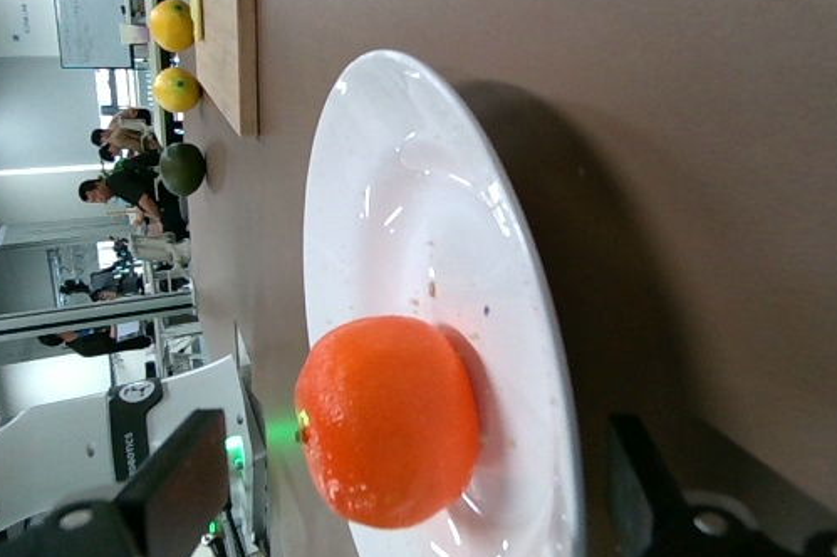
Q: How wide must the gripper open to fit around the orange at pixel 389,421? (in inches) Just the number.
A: 2.4
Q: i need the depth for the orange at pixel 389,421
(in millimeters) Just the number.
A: 204
